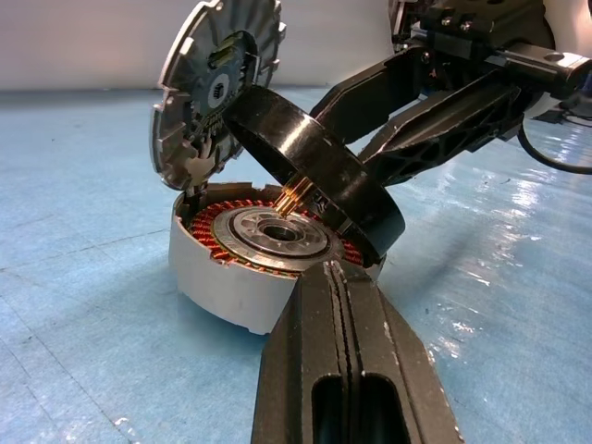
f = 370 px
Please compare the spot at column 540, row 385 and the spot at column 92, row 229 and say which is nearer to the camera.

The spot at column 540, row 385

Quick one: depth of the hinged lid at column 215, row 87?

13.4 centimetres

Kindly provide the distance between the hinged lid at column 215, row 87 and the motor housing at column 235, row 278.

7.3 centimetres

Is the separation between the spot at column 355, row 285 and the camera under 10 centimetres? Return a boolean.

True

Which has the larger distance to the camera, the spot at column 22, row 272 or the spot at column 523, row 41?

The spot at column 22, row 272

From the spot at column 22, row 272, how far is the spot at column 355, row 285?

16.2 centimetres

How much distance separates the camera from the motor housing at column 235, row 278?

11.7 centimetres

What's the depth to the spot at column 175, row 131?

12.3 centimetres

